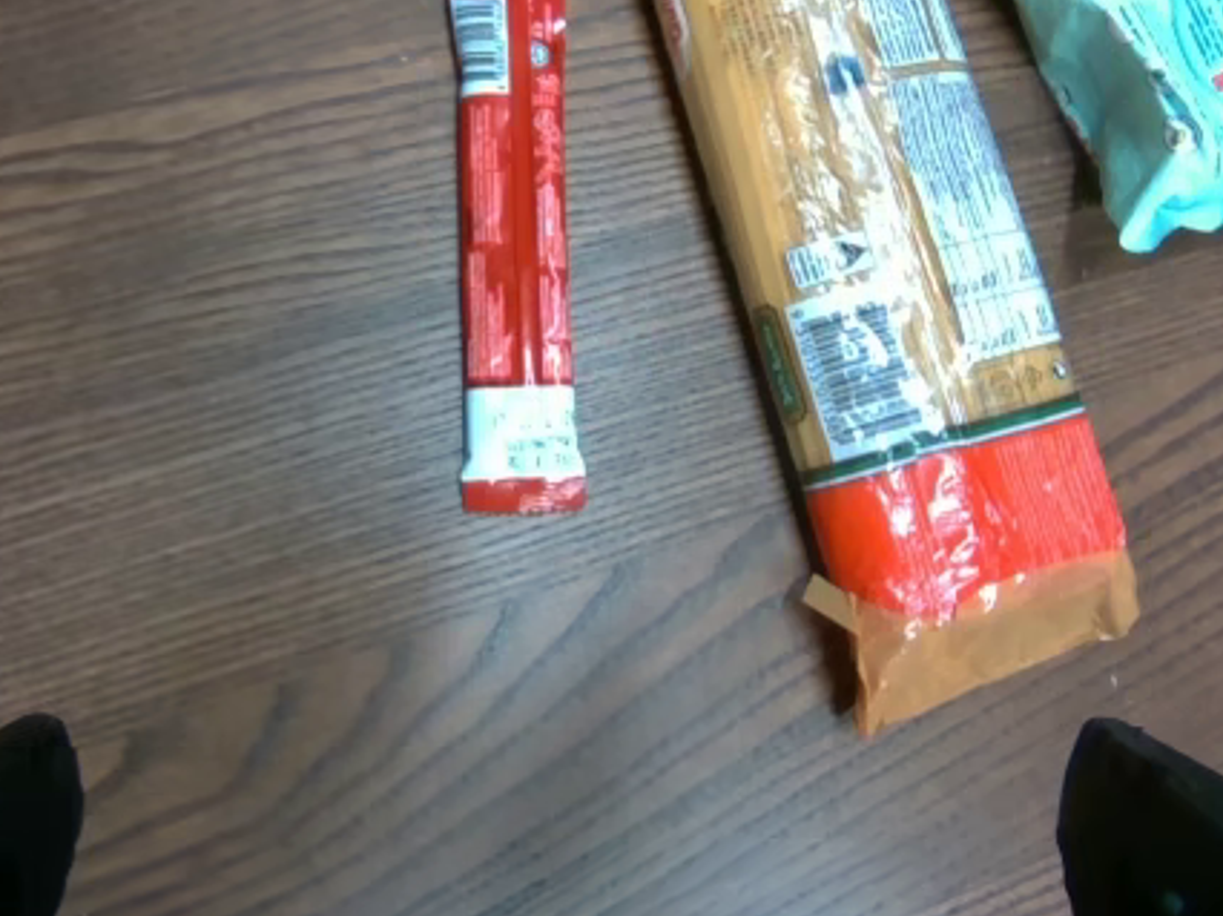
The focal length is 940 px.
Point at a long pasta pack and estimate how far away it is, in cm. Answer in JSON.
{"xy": [966, 518], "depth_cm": 24.5}
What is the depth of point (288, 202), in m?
0.258
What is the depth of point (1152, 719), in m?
0.280
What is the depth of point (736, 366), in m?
0.272
